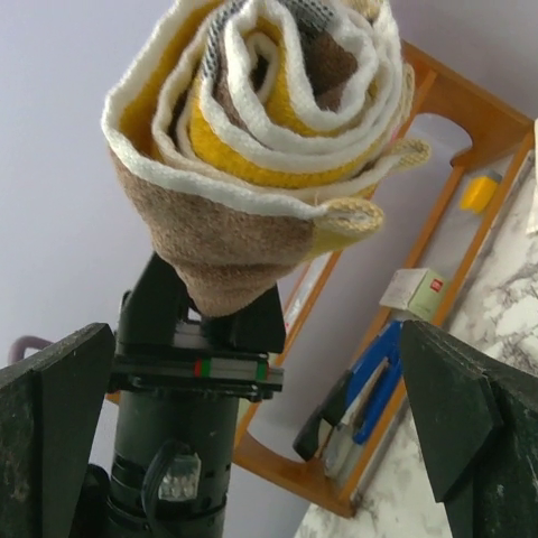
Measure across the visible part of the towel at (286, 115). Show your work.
Real span ~ 7.7 cm
Edge pixels: (128, 196), (400, 57)
Span in pixels = sqrt((400 - 128)**2 + (196 - 57)**2) = 305 px
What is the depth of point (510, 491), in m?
0.08
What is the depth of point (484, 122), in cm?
57.5
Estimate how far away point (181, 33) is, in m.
0.12
